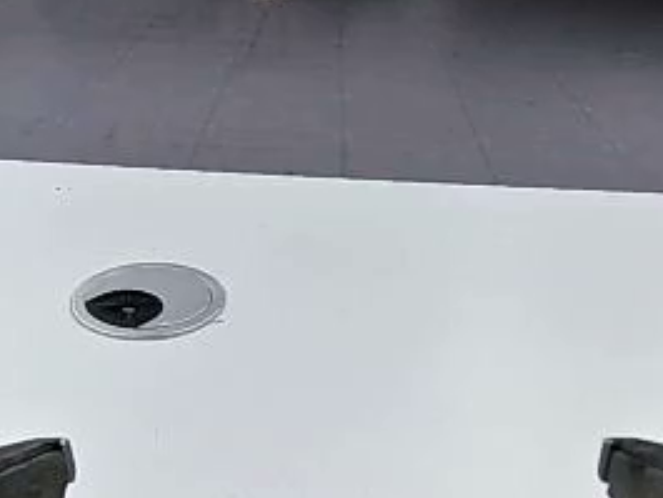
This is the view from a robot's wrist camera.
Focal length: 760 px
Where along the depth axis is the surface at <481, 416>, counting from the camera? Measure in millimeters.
248 millimetres
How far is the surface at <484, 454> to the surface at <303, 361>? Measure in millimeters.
76 millimetres
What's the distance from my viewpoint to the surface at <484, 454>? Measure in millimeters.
231 millimetres
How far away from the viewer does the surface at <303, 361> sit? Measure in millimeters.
273 millimetres
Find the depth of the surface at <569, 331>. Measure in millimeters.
298 millimetres
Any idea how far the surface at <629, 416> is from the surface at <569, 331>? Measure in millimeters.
53 millimetres
